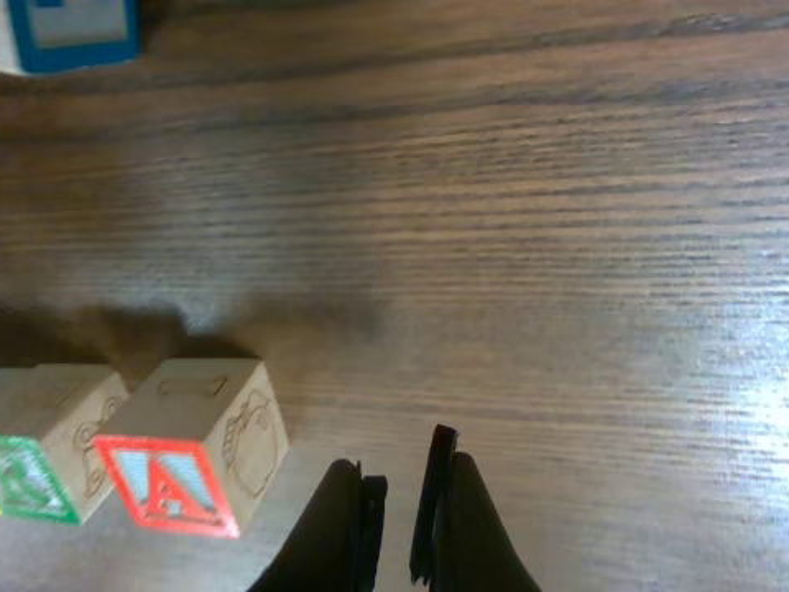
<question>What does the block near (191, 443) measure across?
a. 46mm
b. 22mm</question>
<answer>a</answer>
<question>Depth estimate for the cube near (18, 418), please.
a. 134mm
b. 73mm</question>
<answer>a</answer>
